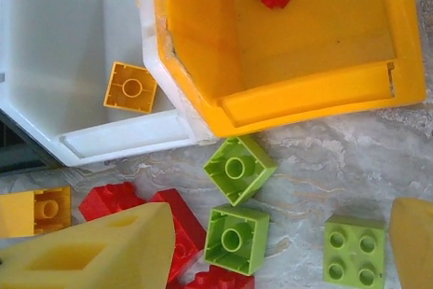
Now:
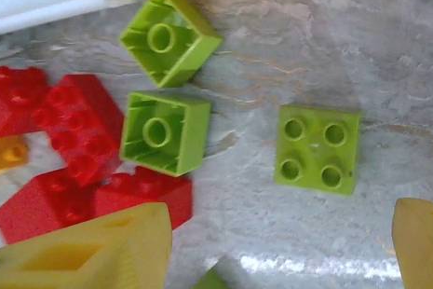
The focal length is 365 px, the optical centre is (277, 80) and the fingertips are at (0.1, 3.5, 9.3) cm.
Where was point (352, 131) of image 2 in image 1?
[380, 241]
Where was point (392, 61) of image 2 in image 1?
[405, 185]
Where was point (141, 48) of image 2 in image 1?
[218, 174]
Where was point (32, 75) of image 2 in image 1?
[126, 189]
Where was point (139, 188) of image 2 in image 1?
[219, 286]
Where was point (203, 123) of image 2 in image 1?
[265, 231]
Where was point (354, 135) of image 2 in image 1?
[381, 244]
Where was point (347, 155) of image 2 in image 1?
[377, 260]
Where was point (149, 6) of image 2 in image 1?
[225, 144]
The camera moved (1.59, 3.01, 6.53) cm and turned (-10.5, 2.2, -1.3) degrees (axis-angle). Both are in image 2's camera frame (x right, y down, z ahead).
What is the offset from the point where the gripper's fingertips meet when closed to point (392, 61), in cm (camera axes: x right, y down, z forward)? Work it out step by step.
Match in image 1: (405, 185)
Lens distortion: small
Corrected for the turn = (405, 185) rotated by (10.5, -2.2, 1.3) degrees = (384, 117)
Disparity in y = 117 - 61 = 56 px
Pixels from centre = 117 - 80 = 37 px
Depth = (focal length * move down - pixels from centre * move ahead) / disparity = (365 * 3.01 - 37 * 6.53) / 56 = (1098.65 - 241.61) / 56 = 857.04 / 56 = 15.3 cm
Right of the camera = (x - centre x) * depth / focal length = (392 - 277) * 15.3 / 365 = 4.8 cm
Down from the camera = (y - centre y) * depth / focal length = (61 - 80) * 15.3 / 365 = -0.8 cm
From the fingertips = (right, down, depth) - fingertips = (4.8, -0.8, 15.3) - (0.1, 3.5, 9.3) = (4.7, -4.3, 6.0) cm
Between the fingers? no
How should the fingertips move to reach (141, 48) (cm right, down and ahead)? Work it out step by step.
Match in image 1: (218, 174)
Lens distortion: small
Corrected for the turn = (218, 174) rotated by (10.5, -2.2, 1.3) degrees = (204, 104)
Disparity in x = 204 - 141 = 63 px
Pixels from centre = 204 - 277 = -73 px
Depth = (focal length * move right - pixels from centre * move ahead) / disparity = (365 * 1.59 - (-73) * 6.53) / 63 = (580.35 - (-476.69)) / 63 = 1057.04 / 63 = 16.8 cm
Right of the camera = (x - centre x) * depth / focal length = (141 - 277) * 16.8 / 365 = -6.3 cm
Down from the camera = (y - centre y) * depth / focal length = (48 - 80) * 16.8 / 365 = -1.5 cm
From the fingertips = (right, down, depth) - fingertips = (-6.3, -1.5, 16.8) - (0.1, 3.5, 9.3) = (-6.4, -5.0, 7.5) cm
Between the fingers? no
